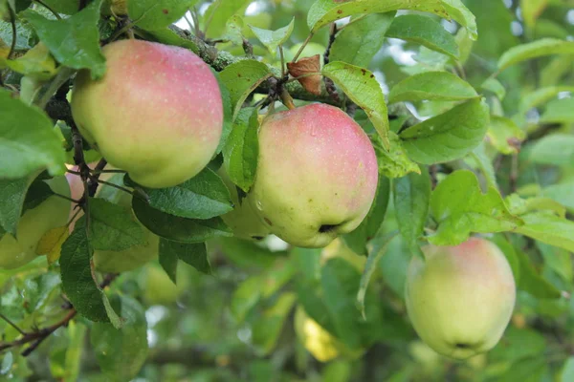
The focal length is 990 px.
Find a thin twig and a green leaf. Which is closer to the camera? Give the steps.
Thin twig: pixel (13, 31), depth ≈ 47.1 cm
Green leaf: pixel (178, 224), depth ≈ 53.1 cm
Compare the depths: 47.1 < 53.1
Closer: thin twig
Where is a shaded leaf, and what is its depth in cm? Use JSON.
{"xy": [467, 209], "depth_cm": 59.9}
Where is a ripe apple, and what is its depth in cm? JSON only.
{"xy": [150, 112], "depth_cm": 44.7}
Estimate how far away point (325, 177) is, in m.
0.504
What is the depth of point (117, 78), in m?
0.450
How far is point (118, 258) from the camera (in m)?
0.609
